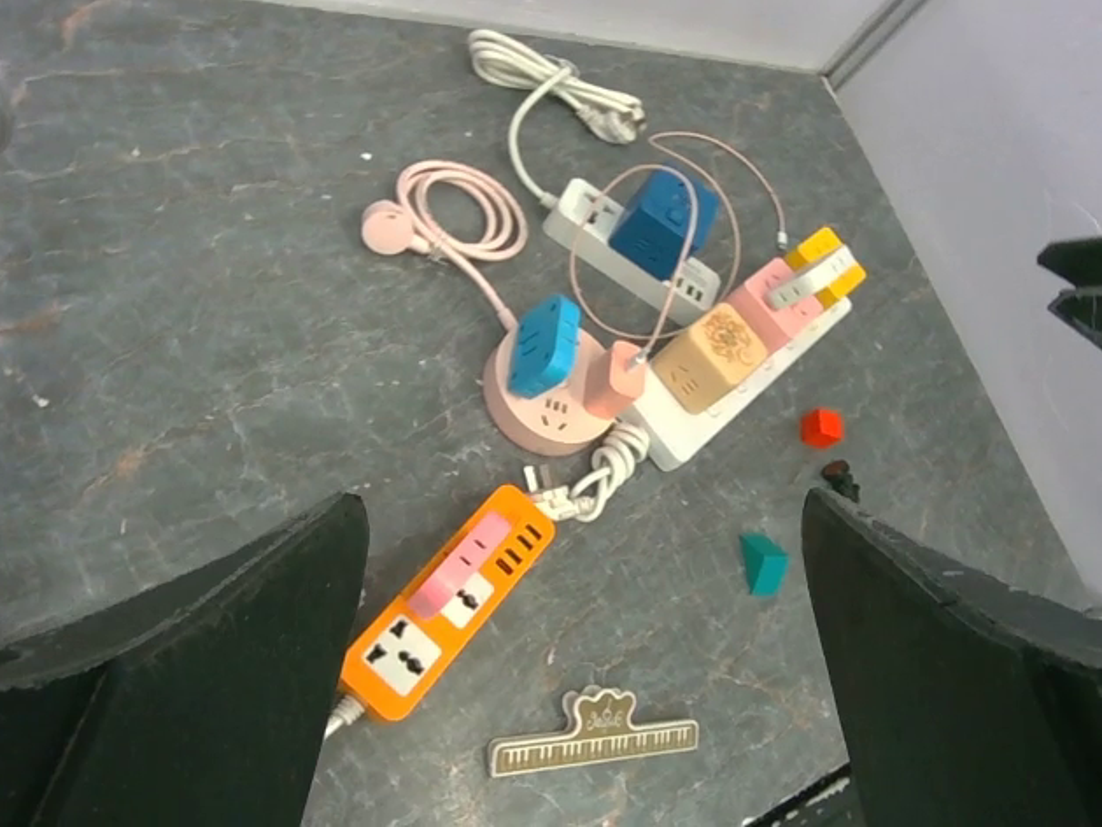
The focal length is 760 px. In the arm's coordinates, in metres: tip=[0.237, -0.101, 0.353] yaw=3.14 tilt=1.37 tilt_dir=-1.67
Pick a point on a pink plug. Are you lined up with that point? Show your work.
Pink plug: pixel (456, 568)
Going straight down, the gripper lands at: (318, 692)
Gap right in the image ≈ 0.063 m
Gap up in the image ≈ 0.068 m
Image right, in the arm's axes = (cos(yaw), sin(yaw)) = (cos(3.14), sin(3.14)) = (-1.000, 0.002)
Image up, in the arm's axes = (-sin(yaw), cos(yaw)) = (-0.002, -1.000)
Move = gap right × image right + gap up × image up = 0.063 × (-1.000, 0.002) + 0.068 × (-0.002, -1.000) = (-0.063, -0.068) m
Target = tip + move = (0.237, -0.101) + (-0.063, -0.068) = (0.174, -0.169) m
Distance to move = √((-0.063)² + (-0.068)²) = 0.093 m
Lined up (within 0.02 m)? 0.093 ≥ 0.02, so no
